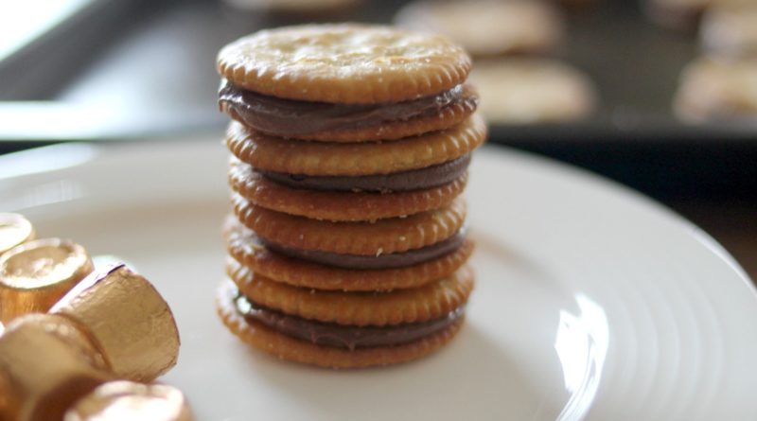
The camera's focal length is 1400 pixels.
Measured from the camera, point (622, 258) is 28.6 cm away.
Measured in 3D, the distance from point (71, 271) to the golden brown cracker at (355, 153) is 5.5 cm.
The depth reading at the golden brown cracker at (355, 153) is 24.1 cm.
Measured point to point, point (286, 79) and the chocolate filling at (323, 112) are 0.8 cm apart.
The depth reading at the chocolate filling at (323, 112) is 23.8 cm.
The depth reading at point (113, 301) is 23.8 cm.
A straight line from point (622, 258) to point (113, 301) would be 10.7 cm long.
